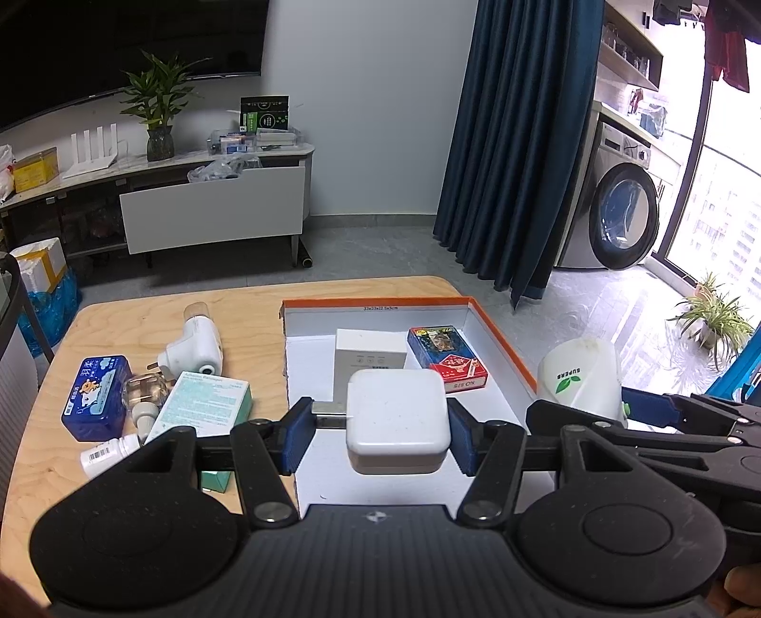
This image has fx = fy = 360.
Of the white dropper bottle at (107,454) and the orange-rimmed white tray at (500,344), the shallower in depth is the white dropper bottle.
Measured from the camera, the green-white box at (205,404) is 23.5 cm away.
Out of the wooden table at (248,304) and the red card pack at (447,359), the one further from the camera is the wooden table.
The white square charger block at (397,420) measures 3.7 cm across.
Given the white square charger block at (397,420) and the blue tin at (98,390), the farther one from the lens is the blue tin.
